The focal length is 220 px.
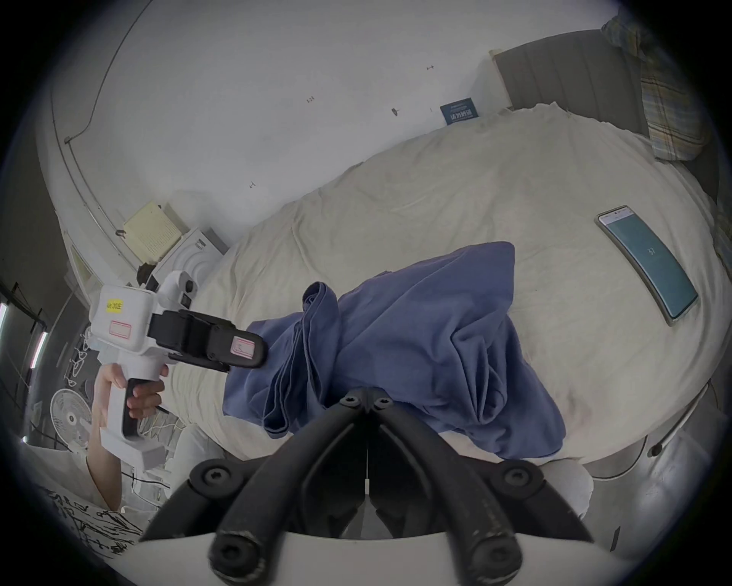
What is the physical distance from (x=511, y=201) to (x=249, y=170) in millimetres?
1439

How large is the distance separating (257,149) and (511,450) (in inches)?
60.16

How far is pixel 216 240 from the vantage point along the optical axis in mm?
1561

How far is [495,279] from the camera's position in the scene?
148 mm

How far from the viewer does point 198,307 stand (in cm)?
78.1

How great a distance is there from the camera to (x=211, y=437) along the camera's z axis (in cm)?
32.8

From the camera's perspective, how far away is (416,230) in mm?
321

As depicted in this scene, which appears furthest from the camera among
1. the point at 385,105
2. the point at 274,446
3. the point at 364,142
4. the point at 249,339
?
the point at 364,142

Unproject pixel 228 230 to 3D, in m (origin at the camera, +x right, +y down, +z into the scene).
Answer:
(-1.109, -0.505, 1.477)

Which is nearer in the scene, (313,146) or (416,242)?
(416,242)

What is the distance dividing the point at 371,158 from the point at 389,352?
1031 mm

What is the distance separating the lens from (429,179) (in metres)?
0.417

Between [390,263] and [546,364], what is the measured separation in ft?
0.755

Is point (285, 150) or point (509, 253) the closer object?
point (509, 253)

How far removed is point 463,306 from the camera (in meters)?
0.143

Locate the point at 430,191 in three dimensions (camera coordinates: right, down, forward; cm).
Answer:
(12.6, -19.8, 38.0)

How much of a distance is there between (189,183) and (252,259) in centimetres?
126.7

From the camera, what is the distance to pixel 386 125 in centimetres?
88.7

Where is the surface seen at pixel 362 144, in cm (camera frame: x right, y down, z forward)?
(-1.6, -78.5, 97.6)

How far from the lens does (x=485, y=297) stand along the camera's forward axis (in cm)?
14.5

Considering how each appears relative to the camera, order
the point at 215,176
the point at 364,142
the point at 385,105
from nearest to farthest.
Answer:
1. the point at 385,105
2. the point at 364,142
3. the point at 215,176

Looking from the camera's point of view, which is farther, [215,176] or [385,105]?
[215,176]

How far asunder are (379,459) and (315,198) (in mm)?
941
